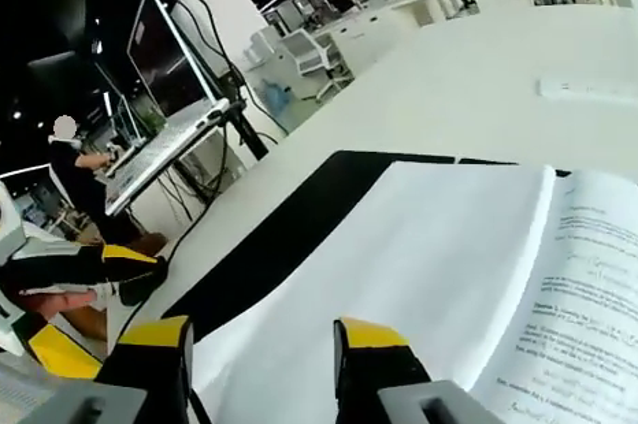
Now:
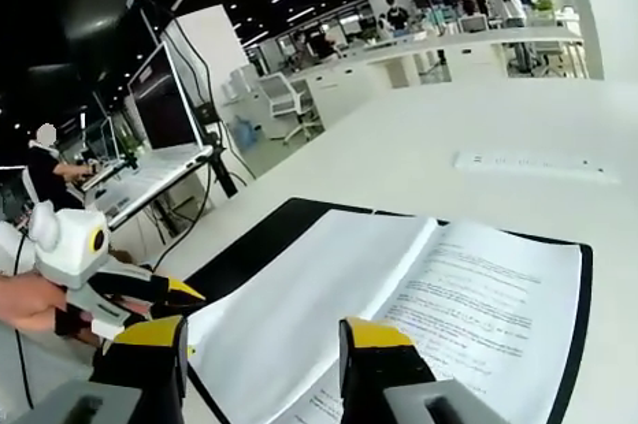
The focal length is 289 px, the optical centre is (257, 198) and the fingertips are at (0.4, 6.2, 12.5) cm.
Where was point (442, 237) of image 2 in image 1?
[571, 196]
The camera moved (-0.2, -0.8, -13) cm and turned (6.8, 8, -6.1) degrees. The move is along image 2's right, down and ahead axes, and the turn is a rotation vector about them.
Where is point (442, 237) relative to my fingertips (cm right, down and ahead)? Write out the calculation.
Match in image 1: (571, 196)
Lens distortion: too large to triangulate
Depth by eye: about 26.1 cm
Right of the camera: about 19.7 cm
Down from the camera: about 4.1 cm
From the fingertips = (right, down, depth) - fingertips = (19.7, 4.1, 26.1) - (0.4, 6.2, 12.5) = (19.3, -2.1, 13.6) cm
Is that point where the fingertips would close? no
